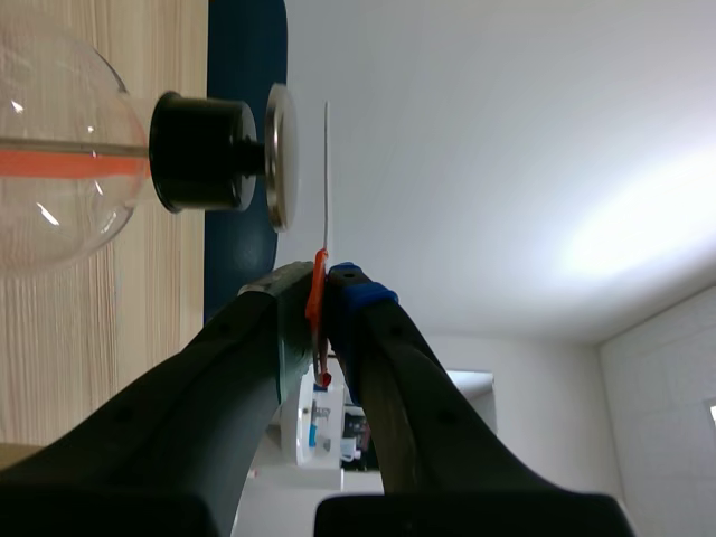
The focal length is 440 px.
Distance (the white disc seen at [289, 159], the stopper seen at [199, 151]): 2.7 centimetres
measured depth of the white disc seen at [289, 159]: 13.9 centimetres
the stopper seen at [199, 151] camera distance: 12.9 centimetres
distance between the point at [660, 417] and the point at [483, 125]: 180.3 centimetres
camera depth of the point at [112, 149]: 12.8 centimetres
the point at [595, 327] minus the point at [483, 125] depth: 118.4 centimetres
